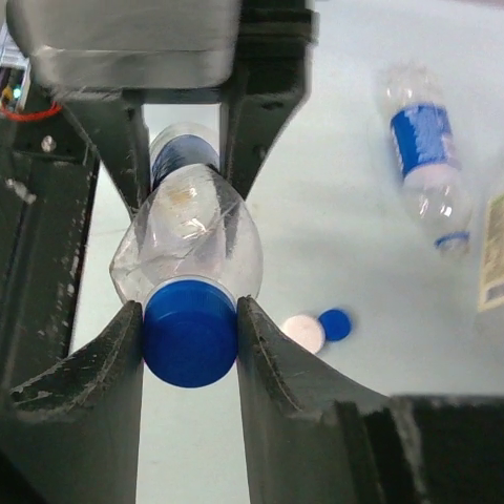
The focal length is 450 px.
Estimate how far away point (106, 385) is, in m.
0.084
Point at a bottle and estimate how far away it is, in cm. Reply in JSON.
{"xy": [187, 261], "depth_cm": 16.2}
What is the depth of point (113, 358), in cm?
9.4
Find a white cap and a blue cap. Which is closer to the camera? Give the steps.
White cap: at (301, 328), depth ≈ 42.0 cm
Blue cap: at (190, 333), depth ≈ 13.1 cm
Depths: 13.1 < 42.0
Closer to the camera: blue cap
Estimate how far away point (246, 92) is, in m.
0.142
